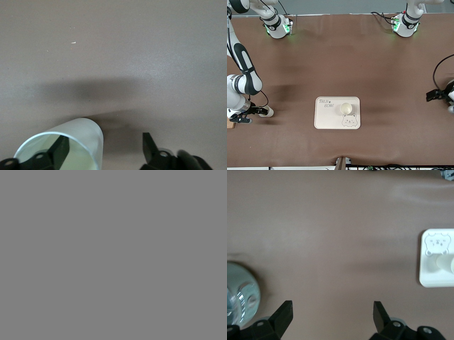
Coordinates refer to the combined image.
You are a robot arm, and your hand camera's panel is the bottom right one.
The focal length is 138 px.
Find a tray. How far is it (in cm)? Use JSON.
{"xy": [432, 275], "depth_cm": 53.7}
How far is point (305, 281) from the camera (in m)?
0.523
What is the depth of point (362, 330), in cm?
55.3
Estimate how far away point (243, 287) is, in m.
0.425
